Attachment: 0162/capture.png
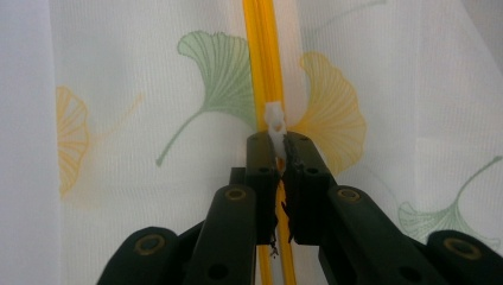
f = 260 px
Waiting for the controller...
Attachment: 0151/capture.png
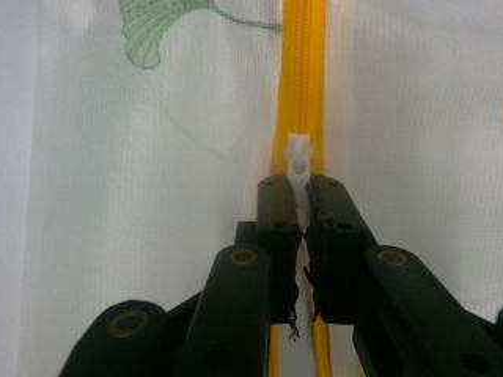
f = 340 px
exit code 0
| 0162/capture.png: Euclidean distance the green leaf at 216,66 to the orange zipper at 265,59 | 1.1 inches. |
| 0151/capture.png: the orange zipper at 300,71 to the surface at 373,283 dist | 2.6 inches. |
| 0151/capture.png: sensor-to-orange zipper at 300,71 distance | 4.1 inches. |
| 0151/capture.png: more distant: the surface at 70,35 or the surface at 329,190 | The surface at 70,35. |
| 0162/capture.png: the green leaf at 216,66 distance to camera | 5.0 inches. |
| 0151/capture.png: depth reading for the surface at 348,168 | 4.8 inches. |
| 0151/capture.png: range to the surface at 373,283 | 2.6 inches. |
